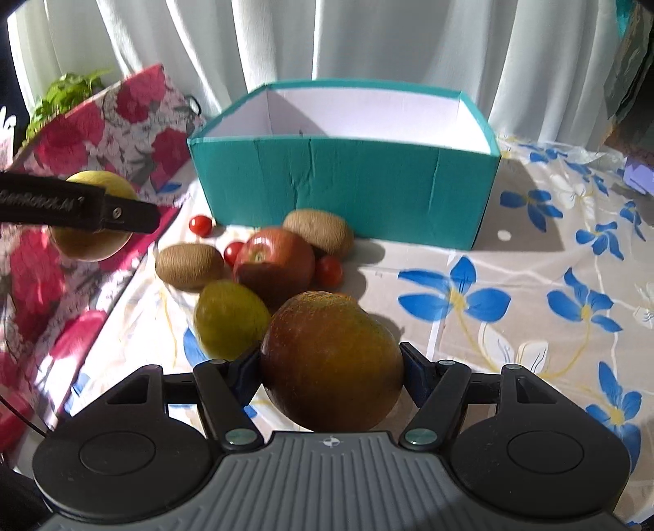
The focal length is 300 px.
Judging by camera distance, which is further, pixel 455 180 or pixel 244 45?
pixel 244 45

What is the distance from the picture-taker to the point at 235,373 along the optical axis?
9.6cm

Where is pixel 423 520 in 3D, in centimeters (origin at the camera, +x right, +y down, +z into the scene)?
(1.4, 3.8, 3.4)

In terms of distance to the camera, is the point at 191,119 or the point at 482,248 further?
the point at 191,119

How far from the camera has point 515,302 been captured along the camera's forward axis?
24.5cm

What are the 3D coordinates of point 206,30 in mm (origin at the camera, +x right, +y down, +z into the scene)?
(-237, -466, 402)

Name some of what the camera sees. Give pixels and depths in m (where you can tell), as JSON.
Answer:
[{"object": "held pear", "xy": [94, 245]}, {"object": "red-brown apple", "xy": [331, 355], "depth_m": 0.098}, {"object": "teal box", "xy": [348, 184], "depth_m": 0.257}, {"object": "red apple", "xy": [274, 266], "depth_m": 0.225}]

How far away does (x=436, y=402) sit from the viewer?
0.229 ft

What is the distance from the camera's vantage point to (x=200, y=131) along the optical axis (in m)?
0.270

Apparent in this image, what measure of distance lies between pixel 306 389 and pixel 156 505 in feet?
0.222

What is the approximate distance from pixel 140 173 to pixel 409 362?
1.505 ft

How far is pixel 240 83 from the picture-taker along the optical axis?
1.674ft

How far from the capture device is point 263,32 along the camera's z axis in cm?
39.3

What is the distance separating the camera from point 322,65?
0.441m

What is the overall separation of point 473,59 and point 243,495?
1.999 feet

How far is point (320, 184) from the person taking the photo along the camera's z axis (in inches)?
10.41

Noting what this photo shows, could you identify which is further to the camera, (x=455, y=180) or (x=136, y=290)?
(x=136, y=290)

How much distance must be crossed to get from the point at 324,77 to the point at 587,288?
0.514 metres
